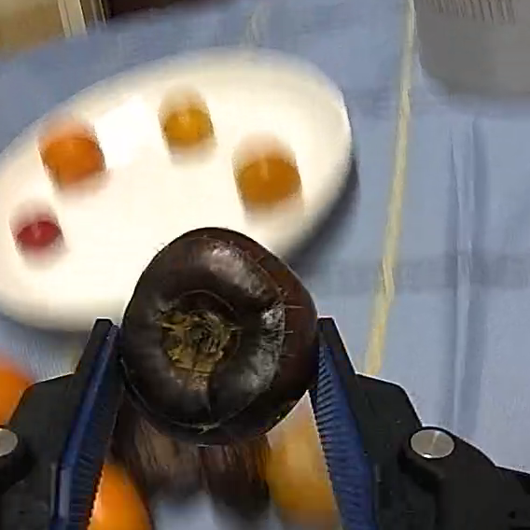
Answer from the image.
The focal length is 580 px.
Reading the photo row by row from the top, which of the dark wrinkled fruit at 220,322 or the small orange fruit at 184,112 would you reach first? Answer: The small orange fruit
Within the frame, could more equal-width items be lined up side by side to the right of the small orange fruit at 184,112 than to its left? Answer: Yes
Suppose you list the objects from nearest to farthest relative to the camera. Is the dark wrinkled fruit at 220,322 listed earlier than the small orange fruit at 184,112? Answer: Yes
